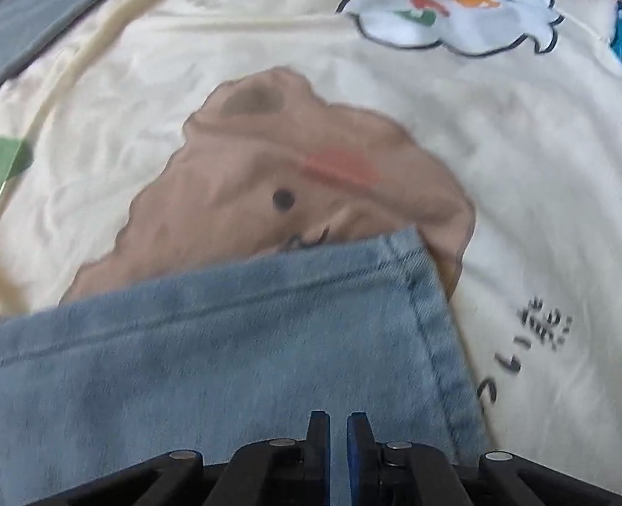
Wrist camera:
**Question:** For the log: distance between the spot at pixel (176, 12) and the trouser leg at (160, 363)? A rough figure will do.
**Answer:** about 29 cm

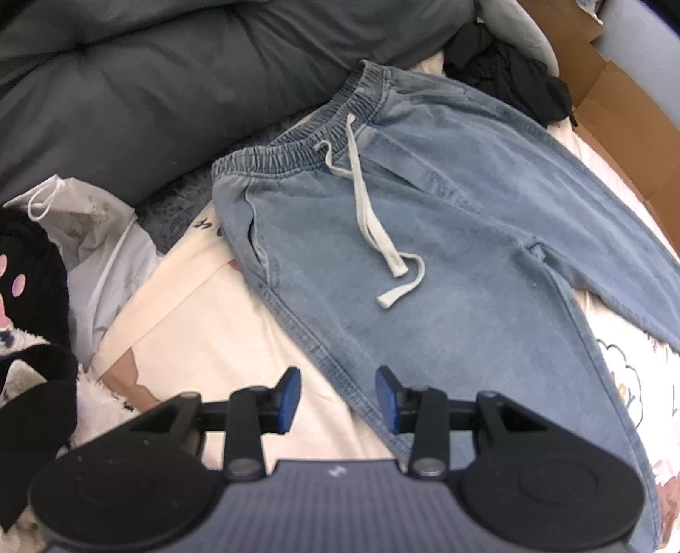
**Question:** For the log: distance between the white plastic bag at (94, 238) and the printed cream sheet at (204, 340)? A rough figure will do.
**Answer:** about 19 cm

